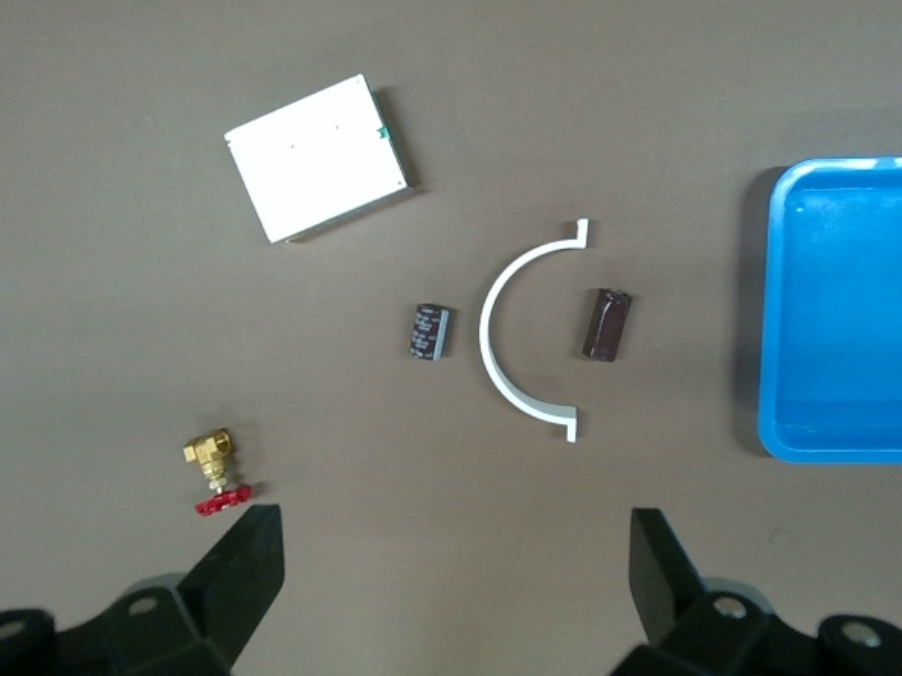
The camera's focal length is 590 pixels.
Find the gripper displacement, left-right and up-down in the camera view, that aligns it with the brown cylindrical electrolytic capacitor at <612, 305>. Answer in cm. right 11.3, then up 4.0
Please estimate the fingertips' distance from the white curved bracket at <551, 412>. Answer in cm. Digits only. 37.8
find the forward offset of the brown cylindrical electrolytic capacitor at <612, 305> from the fingertips along the approach axis
Answer in cm. Digits only. 35.3
